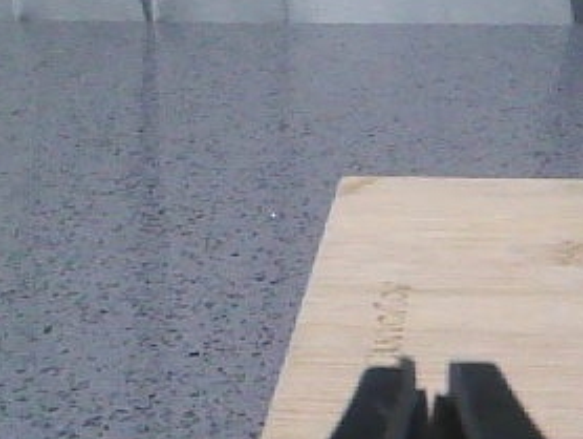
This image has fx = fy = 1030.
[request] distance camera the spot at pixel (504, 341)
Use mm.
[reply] 274
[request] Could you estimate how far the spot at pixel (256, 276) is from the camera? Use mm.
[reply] 353
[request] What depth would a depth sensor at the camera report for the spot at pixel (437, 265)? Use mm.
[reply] 317
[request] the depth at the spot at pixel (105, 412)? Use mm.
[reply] 286
